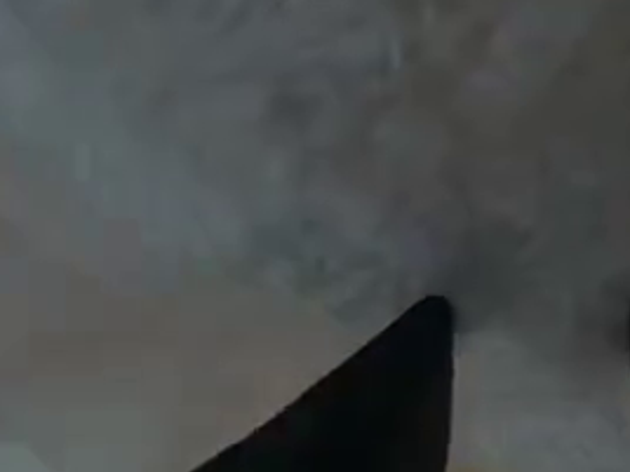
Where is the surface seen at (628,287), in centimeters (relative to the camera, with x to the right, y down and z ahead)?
(4.2, 0.7, 9.8)

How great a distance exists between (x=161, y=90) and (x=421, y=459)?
6.0 centimetres

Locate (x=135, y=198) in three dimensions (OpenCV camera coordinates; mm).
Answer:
(-24, -5, 112)

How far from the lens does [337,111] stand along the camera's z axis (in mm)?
96

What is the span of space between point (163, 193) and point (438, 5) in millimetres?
47

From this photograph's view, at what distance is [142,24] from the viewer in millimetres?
97

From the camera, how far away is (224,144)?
103 mm

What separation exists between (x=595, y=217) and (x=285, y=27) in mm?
45

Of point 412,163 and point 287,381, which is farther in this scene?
point 287,381

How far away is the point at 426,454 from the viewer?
0.207ft

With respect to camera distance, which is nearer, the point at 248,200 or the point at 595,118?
the point at 595,118

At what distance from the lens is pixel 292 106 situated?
0.319 ft

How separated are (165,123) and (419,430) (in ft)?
0.19

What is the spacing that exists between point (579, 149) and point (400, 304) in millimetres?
35

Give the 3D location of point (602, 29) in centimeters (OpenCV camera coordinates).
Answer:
(3.2, -2.3, 8.0)

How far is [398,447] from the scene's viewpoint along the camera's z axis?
63 mm

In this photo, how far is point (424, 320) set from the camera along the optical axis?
0.09 metres

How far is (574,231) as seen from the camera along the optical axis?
3.75 inches

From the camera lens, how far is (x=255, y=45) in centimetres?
9.4

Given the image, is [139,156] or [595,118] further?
[139,156]

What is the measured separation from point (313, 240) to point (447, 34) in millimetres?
35
